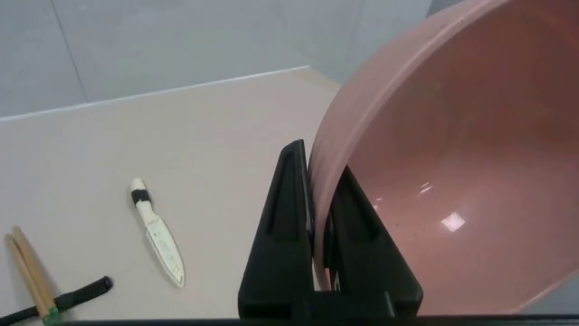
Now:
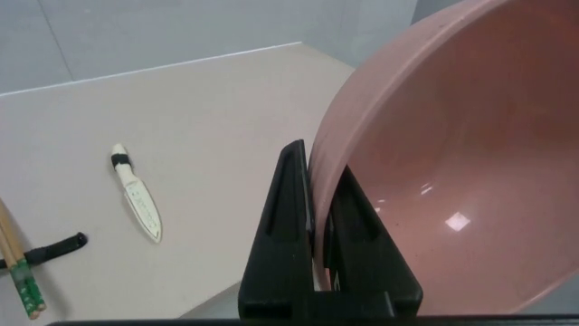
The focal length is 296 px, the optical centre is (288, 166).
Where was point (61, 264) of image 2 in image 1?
[88, 310]
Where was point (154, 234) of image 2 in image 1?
[177, 278]
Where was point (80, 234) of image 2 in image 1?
[106, 277]
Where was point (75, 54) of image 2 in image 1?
[90, 78]
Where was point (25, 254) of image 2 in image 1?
[55, 300]
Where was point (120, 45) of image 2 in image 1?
[135, 69]
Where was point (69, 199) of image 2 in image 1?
[92, 238]
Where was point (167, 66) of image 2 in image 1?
[179, 88]
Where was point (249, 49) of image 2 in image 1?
[258, 72]
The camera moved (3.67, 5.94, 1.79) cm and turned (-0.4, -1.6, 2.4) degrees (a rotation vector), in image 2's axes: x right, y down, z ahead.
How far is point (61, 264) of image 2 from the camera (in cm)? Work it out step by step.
Match in image 1: (88, 310)
Lens distortion: small
Corrected for the turn = (88, 310) rotated by (0.4, 1.6, -2.4) degrees = (106, 313)
Shift in y = 313 - 264 = 49 px
Pixels from centre = 313 - 166 = 147 px
Depth = (focal length * move down - pixels from centre * move ahead) / shift = (296 * 5.94 - 147 * 1.79) / 49 = (1758.24 - 263.13) / 49 = 1495.11 / 49 = 30.5 cm
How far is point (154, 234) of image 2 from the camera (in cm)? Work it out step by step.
Match in image 1: (177, 278)
Lens distortion: small
Corrected for the turn = (177, 278) rotated by (0.4, 1.6, -2.4) degrees = (191, 279)
Shift in y = 279 - 234 = 45 px
Pixels from centre = 279 - 166 = 113 px
Depth = (focal length * move down - pixels from centre * move ahead) / shift = (296 * 5.94 - 113 * 1.79) / 45 = (1758.24 - 202.27) / 45 = 1555.97 / 45 = 34.6 cm
